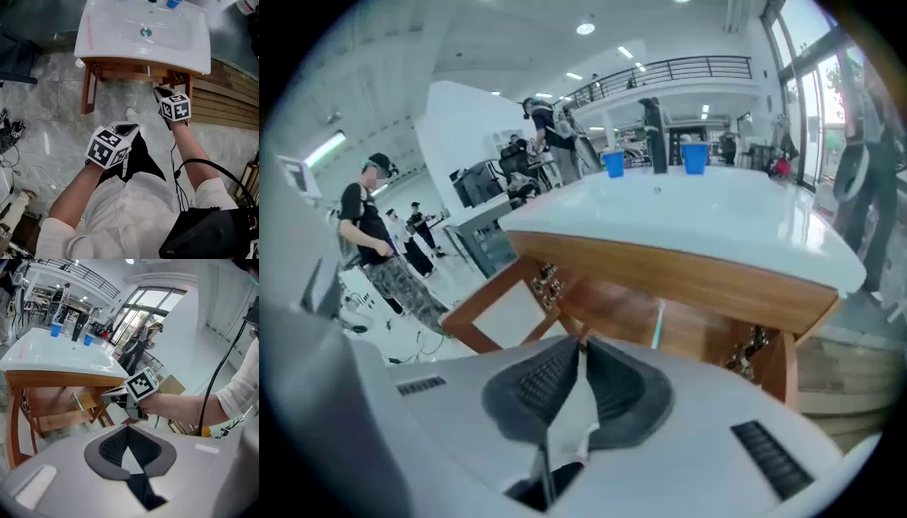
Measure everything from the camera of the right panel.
[request] Would you say the thin pale stick located at x=660, y=326 or point x=550, y=308 is farther from the camera?
[reply] point x=550, y=308
[request] Give me the range from the camera to point x=655, y=327. I need it in centimeters. Leave out the unit.
[reply] 38.7
[request] Does the camera see point x=715, y=274 at a greater distance than the dark faucet located at x=651, y=122?
[reply] Nope.
[request] How long would a straight line from the dark faucet located at x=651, y=122 to the thin pale stick located at x=660, y=326 be? I need it in centimeters. Leave out the unit.
[reply] 53.6
